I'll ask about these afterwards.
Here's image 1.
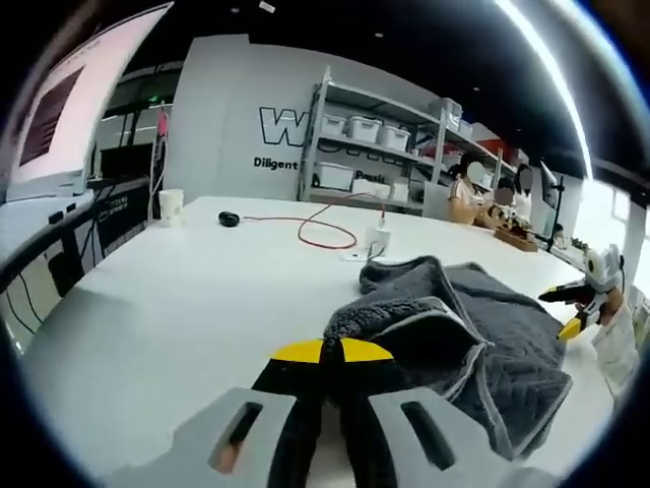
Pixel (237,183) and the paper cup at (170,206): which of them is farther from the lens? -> Pixel (237,183).
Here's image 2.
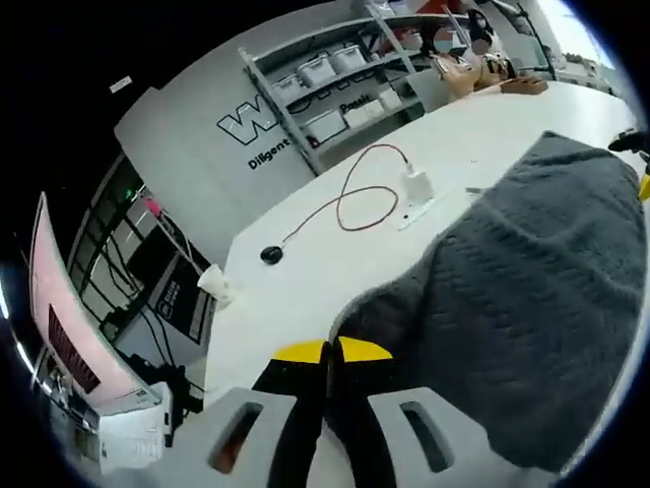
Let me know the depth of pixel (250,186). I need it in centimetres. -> Roughly 227.2 cm.
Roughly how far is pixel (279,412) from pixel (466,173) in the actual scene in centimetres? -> Roughly 47.0 cm.
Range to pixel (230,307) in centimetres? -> Roughly 45.4 cm.
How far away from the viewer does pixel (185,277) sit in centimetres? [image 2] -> Roughly 194.7 cm.
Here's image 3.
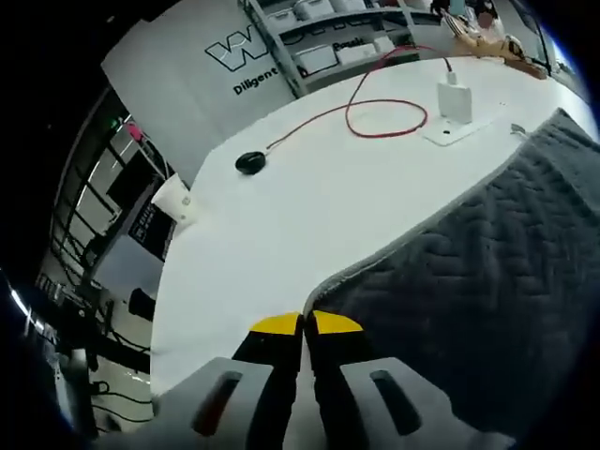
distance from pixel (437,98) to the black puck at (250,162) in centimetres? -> Roughly 37.6 cm.
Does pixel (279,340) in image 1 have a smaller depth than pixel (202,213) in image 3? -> Yes.
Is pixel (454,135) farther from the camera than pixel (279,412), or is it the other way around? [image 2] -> Pixel (454,135).
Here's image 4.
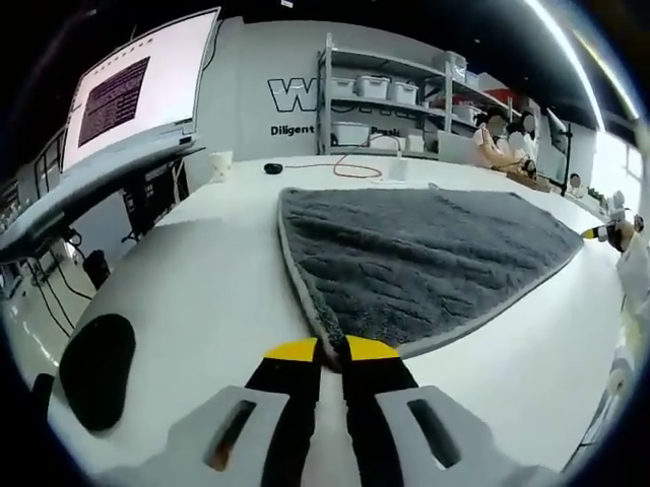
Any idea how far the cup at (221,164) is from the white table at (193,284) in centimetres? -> Roughly 46.0 cm.
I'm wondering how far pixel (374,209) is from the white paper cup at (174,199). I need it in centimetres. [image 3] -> Roughly 30.4 cm.
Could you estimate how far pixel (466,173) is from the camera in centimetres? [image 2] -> Roughly 35.9 cm.
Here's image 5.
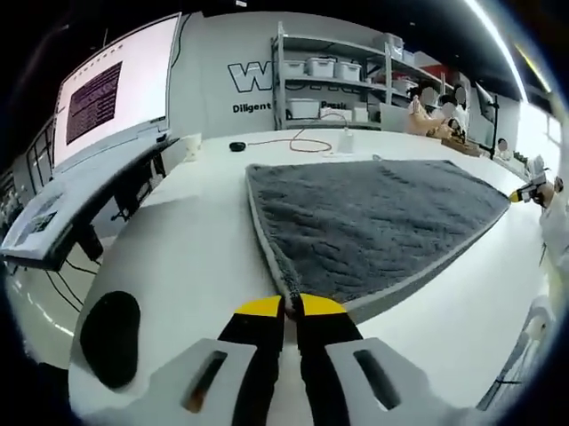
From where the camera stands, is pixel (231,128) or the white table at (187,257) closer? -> The white table at (187,257).
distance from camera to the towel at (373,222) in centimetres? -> Roughly 21.2 cm.
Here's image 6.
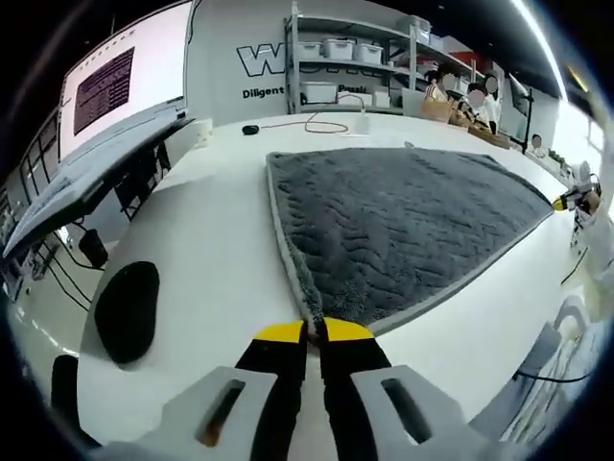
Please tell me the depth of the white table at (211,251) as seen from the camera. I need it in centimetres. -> Roughly 18.0 cm.
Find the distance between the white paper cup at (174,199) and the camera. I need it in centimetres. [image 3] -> Roughly 28.2 cm.
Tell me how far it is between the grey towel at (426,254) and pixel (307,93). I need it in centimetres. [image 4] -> Roughly 270.1 cm.
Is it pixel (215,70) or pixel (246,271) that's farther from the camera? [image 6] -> Pixel (215,70).
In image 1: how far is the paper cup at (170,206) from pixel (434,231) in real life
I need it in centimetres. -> Roughly 90.0 cm.
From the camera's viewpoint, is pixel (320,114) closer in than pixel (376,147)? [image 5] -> No.
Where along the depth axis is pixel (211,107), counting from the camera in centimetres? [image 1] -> Roughly 176.5 cm.
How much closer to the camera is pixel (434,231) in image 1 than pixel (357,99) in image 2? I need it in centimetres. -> 143.4 cm.
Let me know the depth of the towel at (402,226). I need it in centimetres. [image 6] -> Roughly 19.8 cm.
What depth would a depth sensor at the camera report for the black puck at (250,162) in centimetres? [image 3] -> Roughly 31.5 cm.
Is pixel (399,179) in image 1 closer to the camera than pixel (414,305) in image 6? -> No.
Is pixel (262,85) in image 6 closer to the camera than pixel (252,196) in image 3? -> No.
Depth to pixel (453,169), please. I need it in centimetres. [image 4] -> Roughly 83.9 cm.
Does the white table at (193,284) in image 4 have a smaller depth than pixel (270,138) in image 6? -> Yes.
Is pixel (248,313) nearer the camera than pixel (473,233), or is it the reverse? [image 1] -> Pixel (248,313).
